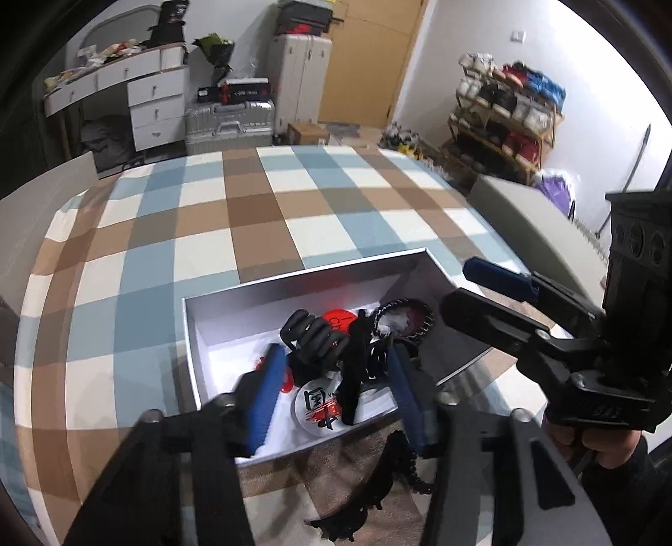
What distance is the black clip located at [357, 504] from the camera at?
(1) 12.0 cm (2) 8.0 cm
1
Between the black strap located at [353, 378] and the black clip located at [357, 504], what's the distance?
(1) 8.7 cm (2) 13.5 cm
1
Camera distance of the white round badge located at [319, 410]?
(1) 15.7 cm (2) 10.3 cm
1
